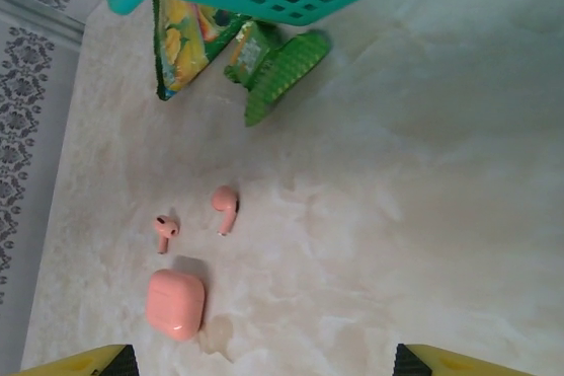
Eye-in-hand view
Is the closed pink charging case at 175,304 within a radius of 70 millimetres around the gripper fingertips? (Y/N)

N

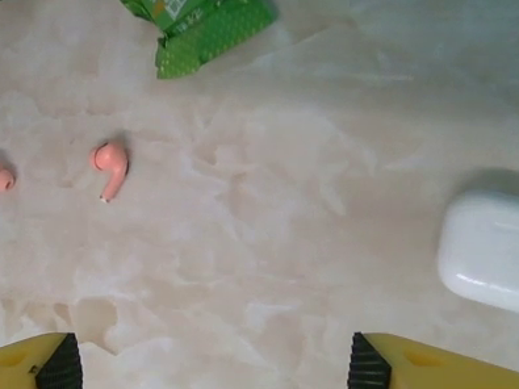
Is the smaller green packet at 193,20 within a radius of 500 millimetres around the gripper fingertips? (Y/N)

Y

